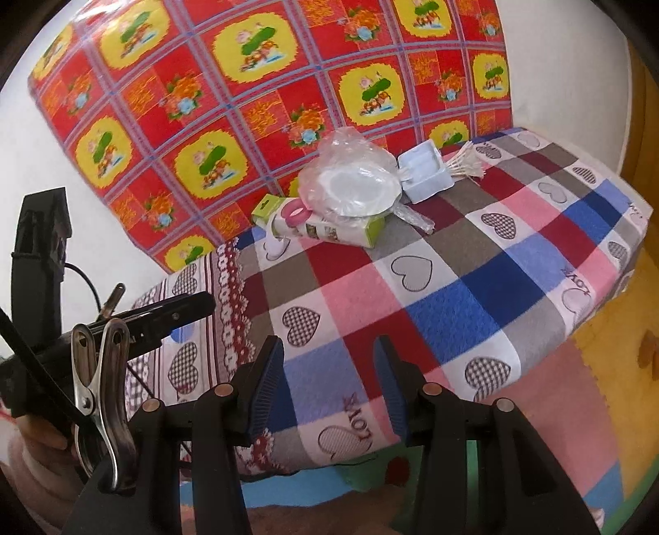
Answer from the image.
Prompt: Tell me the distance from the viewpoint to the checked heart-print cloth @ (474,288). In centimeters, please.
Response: 24.6 cm

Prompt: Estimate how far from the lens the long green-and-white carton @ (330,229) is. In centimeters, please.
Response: 33.7 cm

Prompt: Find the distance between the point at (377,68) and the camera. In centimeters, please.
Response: 30.3 cm

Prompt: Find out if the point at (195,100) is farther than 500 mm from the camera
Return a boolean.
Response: False

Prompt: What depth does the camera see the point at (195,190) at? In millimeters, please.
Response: 371 mm

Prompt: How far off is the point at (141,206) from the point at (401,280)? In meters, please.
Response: 0.436 m

